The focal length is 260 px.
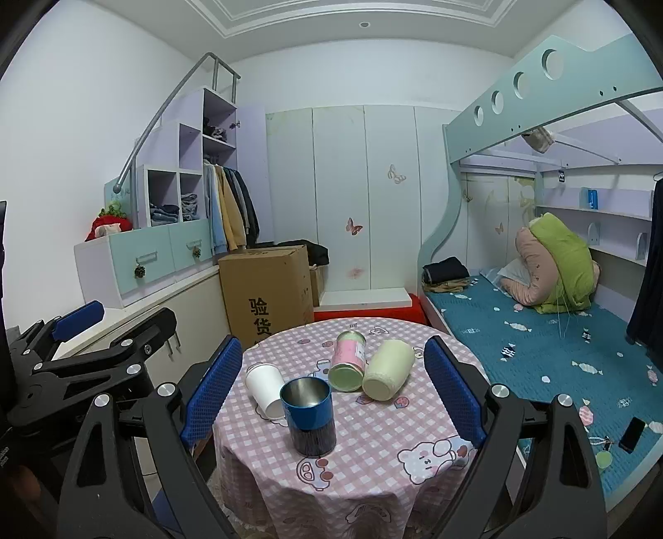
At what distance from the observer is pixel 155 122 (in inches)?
34.77

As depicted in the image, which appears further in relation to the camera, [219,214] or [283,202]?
[283,202]

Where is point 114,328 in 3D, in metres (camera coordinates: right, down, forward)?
(-0.714, 0.196, 0.601)

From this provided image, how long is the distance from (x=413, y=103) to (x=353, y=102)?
48.0 centimetres

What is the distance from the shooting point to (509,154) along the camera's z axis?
126.5 centimetres

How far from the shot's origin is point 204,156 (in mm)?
1589

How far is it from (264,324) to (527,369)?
1.303 meters

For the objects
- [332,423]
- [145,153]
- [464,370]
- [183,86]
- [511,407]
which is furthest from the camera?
[183,86]

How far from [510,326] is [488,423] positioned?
53.09 inches

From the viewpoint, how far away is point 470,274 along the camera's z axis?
1859 mm

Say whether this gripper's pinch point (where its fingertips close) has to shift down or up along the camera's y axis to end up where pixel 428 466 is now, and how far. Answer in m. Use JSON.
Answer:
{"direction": "down", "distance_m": 0.230}

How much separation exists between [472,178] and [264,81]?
1.890 meters

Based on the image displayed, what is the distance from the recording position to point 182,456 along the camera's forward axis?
47 mm

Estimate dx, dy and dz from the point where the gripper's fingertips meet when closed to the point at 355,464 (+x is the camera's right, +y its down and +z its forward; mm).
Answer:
(34, 233, 148)

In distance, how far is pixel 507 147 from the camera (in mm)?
1565

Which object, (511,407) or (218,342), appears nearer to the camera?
(511,407)

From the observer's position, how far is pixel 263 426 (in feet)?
1.177

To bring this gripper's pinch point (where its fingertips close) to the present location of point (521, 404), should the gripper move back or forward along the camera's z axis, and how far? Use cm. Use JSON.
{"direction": "back", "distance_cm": 6.8}

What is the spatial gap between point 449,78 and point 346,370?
231.5cm

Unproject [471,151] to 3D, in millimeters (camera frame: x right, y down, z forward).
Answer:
(857, -721, 1267)

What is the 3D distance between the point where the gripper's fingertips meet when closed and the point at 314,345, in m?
0.522

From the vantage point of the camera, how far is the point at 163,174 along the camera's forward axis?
1.042 m

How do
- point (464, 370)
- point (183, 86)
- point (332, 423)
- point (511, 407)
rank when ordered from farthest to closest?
point (183, 86), point (332, 423), point (464, 370), point (511, 407)

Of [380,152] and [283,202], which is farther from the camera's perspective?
[283,202]

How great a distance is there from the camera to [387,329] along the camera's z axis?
2.228 ft

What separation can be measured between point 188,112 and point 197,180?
502 millimetres

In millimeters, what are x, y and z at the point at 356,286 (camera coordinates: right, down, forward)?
(200, 130, 2001)
